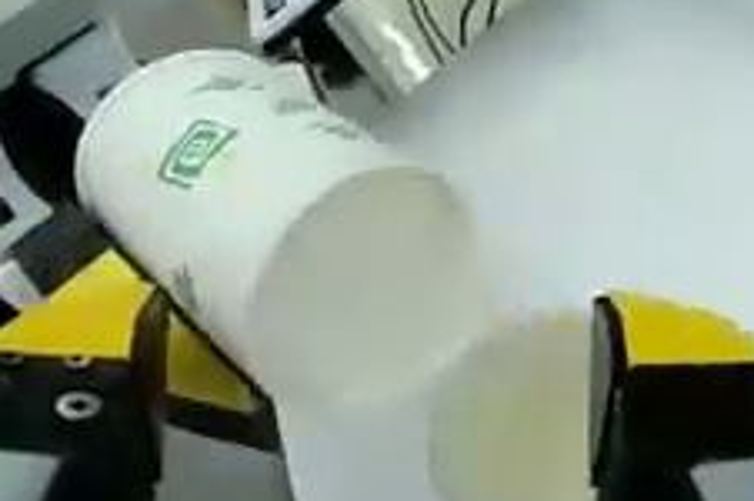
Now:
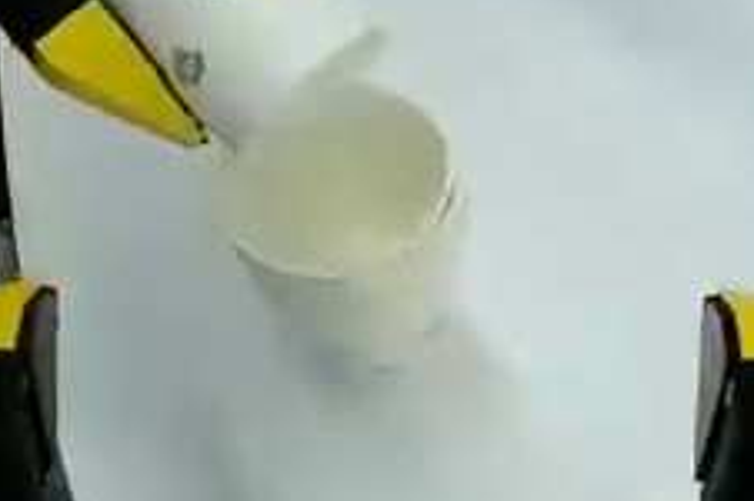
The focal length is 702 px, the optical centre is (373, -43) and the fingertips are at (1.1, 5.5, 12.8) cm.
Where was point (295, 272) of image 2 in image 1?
[489, 497]
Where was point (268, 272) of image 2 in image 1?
out of view
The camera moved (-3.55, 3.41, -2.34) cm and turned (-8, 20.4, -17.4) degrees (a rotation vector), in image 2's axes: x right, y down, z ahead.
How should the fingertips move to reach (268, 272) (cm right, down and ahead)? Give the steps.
Same point in image 1: out of view, so can't triangulate
Estimated depth ~ 18.7 cm
Right of the camera ~ -3.0 cm
Down from the camera ~ 9.1 cm
From the fingertips = (right, down, depth) - fingertips = (-3.0, 9.1, 18.7) - (1.1, 5.5, 12.8) = (-4.1, 3.6, 5.9) cm
Is that point where the fingertips would close? no
